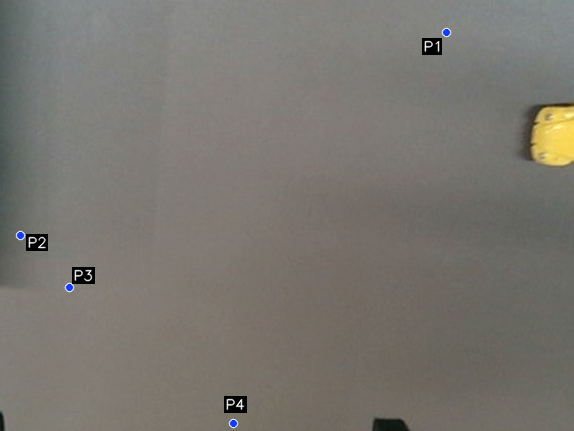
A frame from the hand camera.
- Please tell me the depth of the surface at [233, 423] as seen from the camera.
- That's 622 millimeters.
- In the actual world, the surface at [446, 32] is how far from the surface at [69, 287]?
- It comes to 393 millimeters.
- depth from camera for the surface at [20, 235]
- Around 546 millimeters.
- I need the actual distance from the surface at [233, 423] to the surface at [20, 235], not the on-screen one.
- 279 millimeters or so.
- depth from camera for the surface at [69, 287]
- Somewhere near 565 millimeters.
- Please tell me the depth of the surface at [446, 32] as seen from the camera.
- 499 millimeters from the camera.
